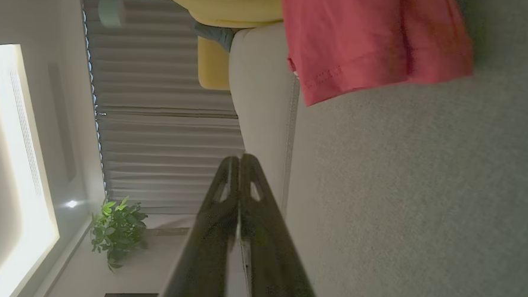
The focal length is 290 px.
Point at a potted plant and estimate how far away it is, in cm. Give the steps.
Location: (119, 226)
Endpoints: (92, 250), (141, 212)
Span in the image = √((141 − 92)² + (250 − 212)²) = 62 px
Real span ≈ 71.3 cm
Distance = focal length × real span ÷ span in the image = 290 × 71.3 ÷ 62 = 333.5 cm
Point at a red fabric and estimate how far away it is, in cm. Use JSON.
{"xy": [373, 19], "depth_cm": 14.4}
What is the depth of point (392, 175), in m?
0.190
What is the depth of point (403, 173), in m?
0.180
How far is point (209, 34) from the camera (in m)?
2.350
